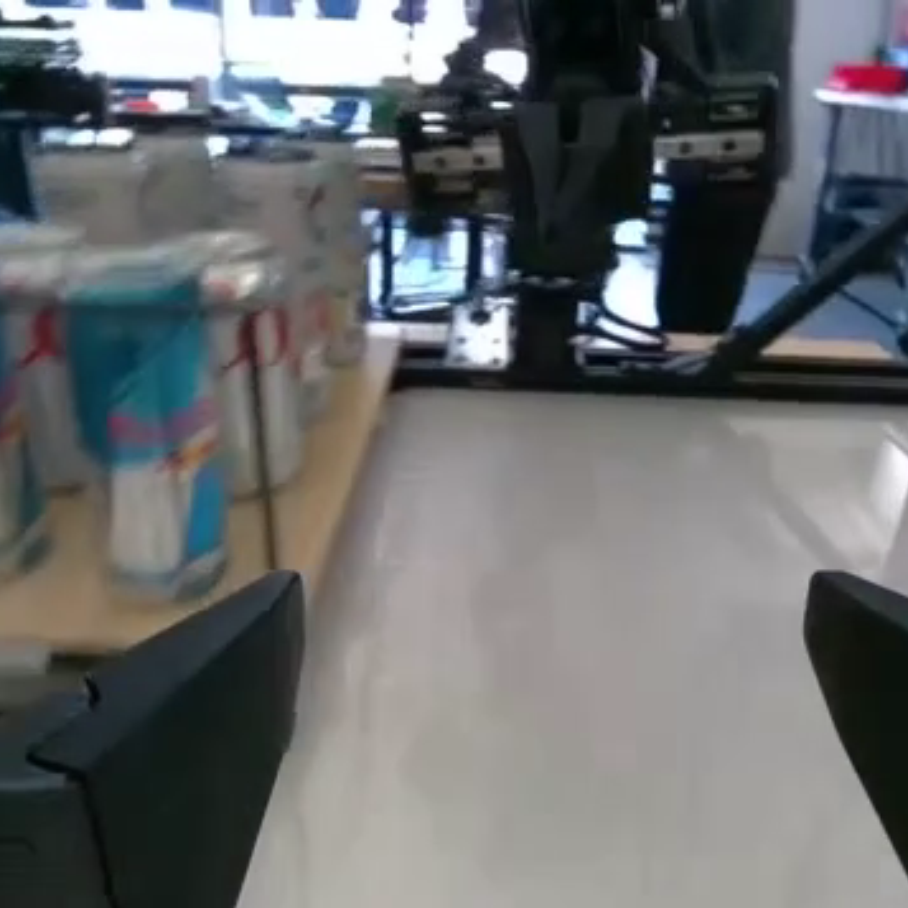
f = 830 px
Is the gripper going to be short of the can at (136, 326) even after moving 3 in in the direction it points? Yes.
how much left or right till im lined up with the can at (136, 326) 5 in left.
